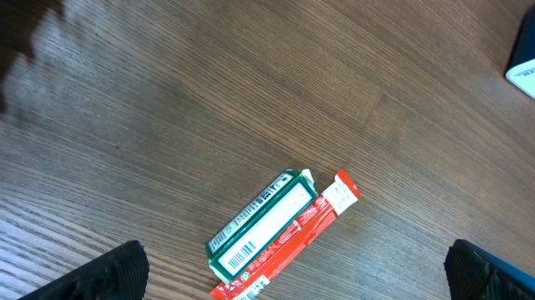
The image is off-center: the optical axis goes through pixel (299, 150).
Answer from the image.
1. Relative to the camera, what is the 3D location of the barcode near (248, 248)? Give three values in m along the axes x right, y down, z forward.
[-0.037, 0.073, 0.223]
